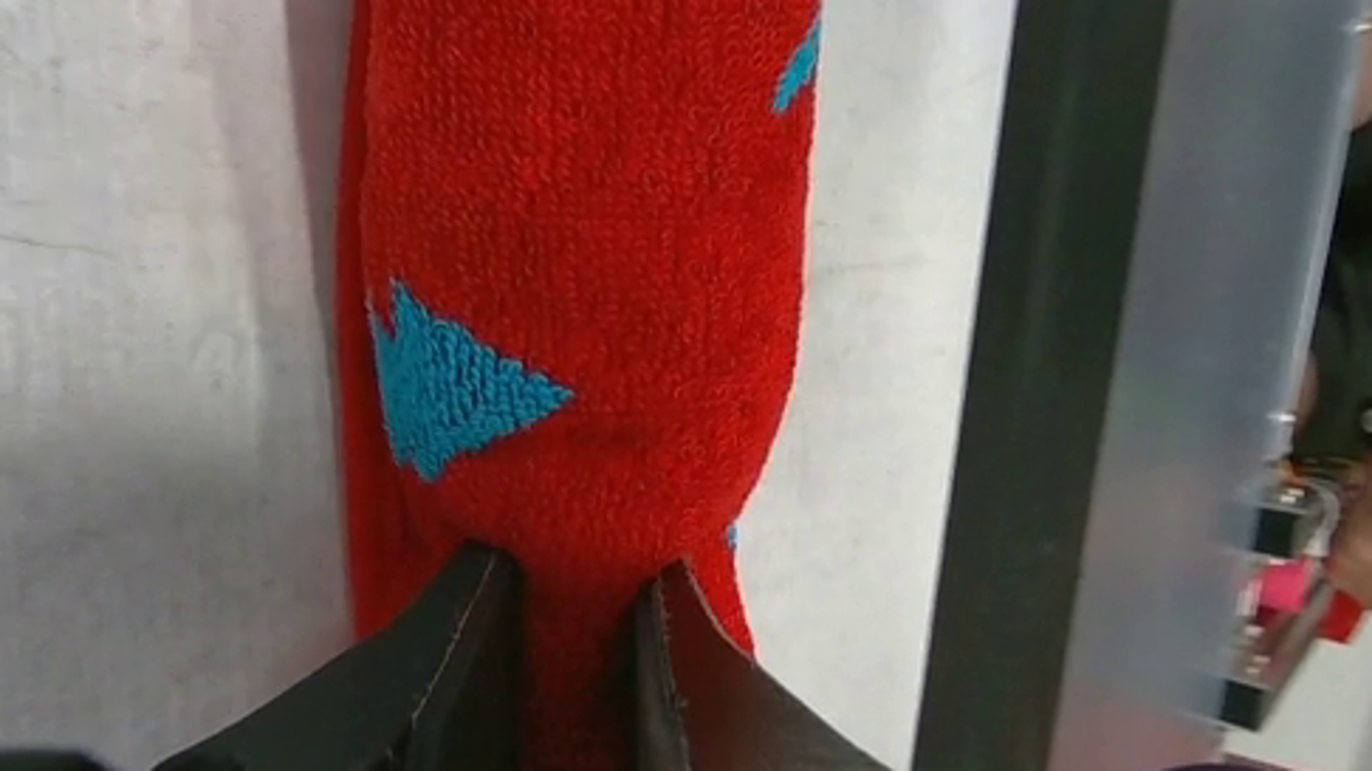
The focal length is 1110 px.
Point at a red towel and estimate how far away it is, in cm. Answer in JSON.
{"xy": [574, 168], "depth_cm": 11.9}
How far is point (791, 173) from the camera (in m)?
0.128
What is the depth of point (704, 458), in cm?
13.3
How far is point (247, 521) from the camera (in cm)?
14.0
